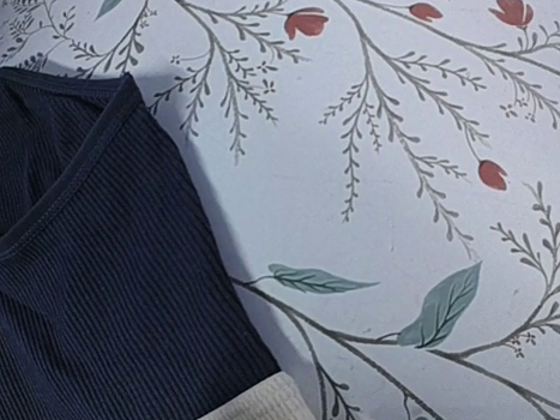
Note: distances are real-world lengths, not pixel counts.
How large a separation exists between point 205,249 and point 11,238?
71 mm

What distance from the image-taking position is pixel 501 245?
0.10 meters

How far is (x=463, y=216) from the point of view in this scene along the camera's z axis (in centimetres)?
10.3

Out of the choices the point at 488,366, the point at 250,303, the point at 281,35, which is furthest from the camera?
the point at 281,35

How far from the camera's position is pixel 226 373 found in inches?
4.02

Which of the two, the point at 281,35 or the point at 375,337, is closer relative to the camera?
the point at 375,337

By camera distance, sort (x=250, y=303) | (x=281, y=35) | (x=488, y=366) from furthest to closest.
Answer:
1. (x=281, y=35)
2. (x=250, y=303)
3. (x=488, y=366)

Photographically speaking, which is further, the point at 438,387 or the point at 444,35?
the point at 444,35

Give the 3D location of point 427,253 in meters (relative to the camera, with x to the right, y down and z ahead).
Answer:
(0.039, 0.011, 0.103)

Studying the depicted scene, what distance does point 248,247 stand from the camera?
0.377 ft

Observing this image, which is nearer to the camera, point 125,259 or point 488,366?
point 488,366

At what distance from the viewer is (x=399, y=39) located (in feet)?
0.40

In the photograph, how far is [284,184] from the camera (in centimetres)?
11.8

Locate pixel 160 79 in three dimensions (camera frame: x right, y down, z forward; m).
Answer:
(-0.044, -0.048, 0.142)

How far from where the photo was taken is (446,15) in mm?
121

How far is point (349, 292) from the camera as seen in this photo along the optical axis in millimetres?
105

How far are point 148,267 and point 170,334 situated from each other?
0.83 inches

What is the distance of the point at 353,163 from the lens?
11.4 cm

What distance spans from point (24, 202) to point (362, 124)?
0.407 ft

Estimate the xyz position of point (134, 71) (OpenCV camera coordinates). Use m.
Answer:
(-0.056, -0.055, 0.147)

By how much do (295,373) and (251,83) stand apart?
0.298 feet

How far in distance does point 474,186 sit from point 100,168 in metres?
0.11

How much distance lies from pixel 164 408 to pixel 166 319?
0.03m
